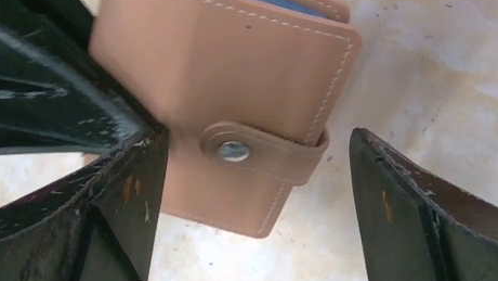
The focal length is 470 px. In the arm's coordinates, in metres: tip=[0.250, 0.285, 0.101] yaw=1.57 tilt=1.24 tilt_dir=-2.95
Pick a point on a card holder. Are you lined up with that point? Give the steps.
Card holder: pixel (230, 46)
Going straight down, the gripper lands at: (254, 138)
Error right in the image ≈ 0.006 m (measured parallel to the ground, though from here the point appears left of the landing spot)
Error up in the image ≈ 0.021 m
Image right, in the arm's axes = (cos(yaw), sin(yaw)) = (cos(1.57), sin(1.57)) = (0.001, 1.000)
Image up, in the arm's axes = (-sin(yaw), cos(yaw)) = (-1.000, 0.001)
Move = error right × image right + error up × image up = 0.006 × (0.001, 1.000) + 0.021 × (-1.000, 0.001) = (-0.021, 0.006) m
Target = tip + move = (0.250, 0.285) + (-0.021, 0.006) = (0.229, 0.291) m
Distance to move = √((-0.021)² + 0.006²) = 0.022 m
Lined up (within 0.02 m)? 0.022 ≥ 0.02, so no
